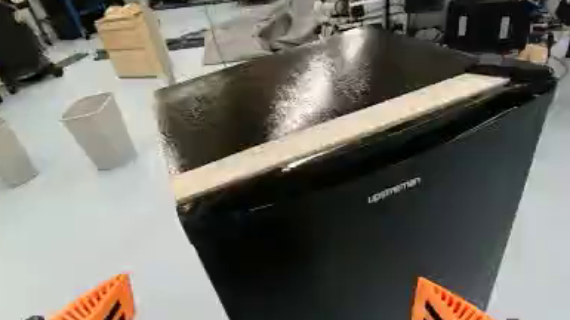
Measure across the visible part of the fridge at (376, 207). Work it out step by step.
Physical size ~ 46.2 cm
Endpoints: (213, 288), (540, 128)
Size in the image = sqrt((540 - 213)**2 + (288 - 128)**2) = 364 px
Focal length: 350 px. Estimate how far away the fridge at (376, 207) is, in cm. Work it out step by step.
Distance from the camera = focal length * physical size / size in the image = 350 * 46.2 / 364 = 44.4 cm
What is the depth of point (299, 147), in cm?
40.3
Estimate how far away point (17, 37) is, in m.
4.036
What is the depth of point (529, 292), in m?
1.060
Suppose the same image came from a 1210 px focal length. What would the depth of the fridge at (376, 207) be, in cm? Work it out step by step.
Distance from the camera = focal length * physical size / size in the image = 1210 * 46.2 / 364 = 153.6 cm
